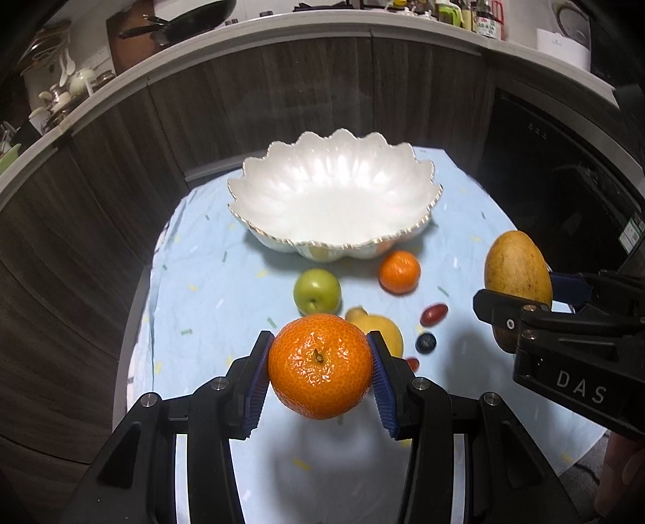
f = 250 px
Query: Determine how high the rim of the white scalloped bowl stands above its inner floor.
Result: 60 mm
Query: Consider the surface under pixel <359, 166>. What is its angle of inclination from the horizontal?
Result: 42°
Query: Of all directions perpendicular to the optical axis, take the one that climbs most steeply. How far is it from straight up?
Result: 50°
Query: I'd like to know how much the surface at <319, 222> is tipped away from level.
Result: 0°
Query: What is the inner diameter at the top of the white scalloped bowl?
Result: 269 mm
